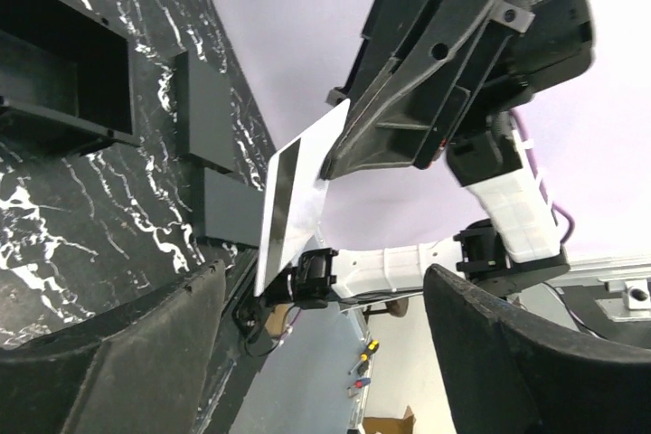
Depth of the white credit card @ (297, 187) from the viewer? Reply in plain English.
About 0.159 meters from the camera.
how far sideways is the white credit card @ (297, 187) from the tool tip
Reply in plain English.
0.010 meters left, more or less.
